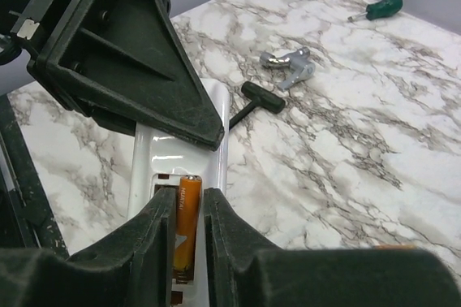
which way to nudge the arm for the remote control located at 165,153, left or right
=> left
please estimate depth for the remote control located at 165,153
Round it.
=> about 0.16 meters
